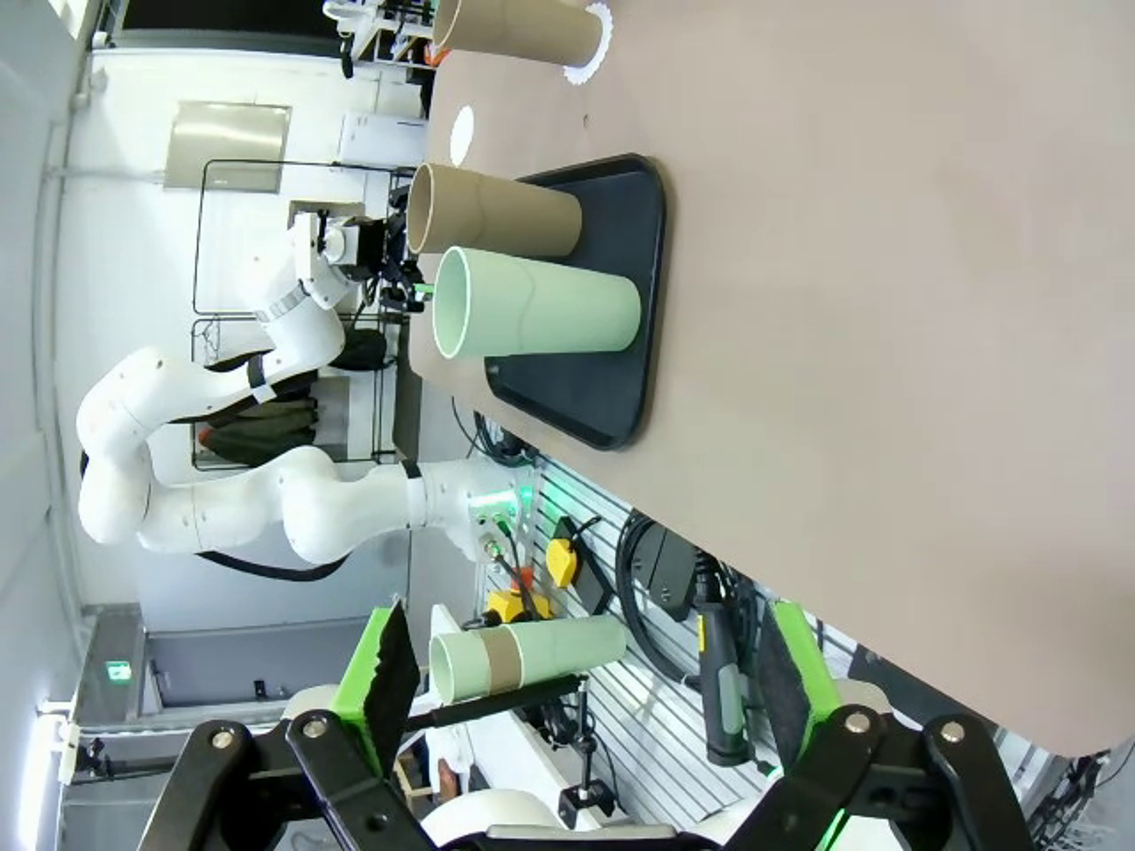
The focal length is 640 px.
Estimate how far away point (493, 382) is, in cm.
79.1
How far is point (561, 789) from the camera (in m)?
0.902
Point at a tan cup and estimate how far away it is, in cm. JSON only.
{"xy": [458, 208], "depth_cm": 54.0}
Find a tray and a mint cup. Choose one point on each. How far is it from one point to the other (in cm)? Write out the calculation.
Tray: at (586, 394), depth ~ 61.8 cm
Mint cup: at (502, 305), depth ~ 45.8 cm
Difference in the image plane ~ 8.3 cm
Depth difference = 61.8 - 45.8 = 16.0 cm
Straight-line distance = sqrt(difference in the image plane**2 + depth difference**2) = sqrt(8.3**2 + 16.0**2) = 18.0 cm
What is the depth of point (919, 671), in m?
0.312
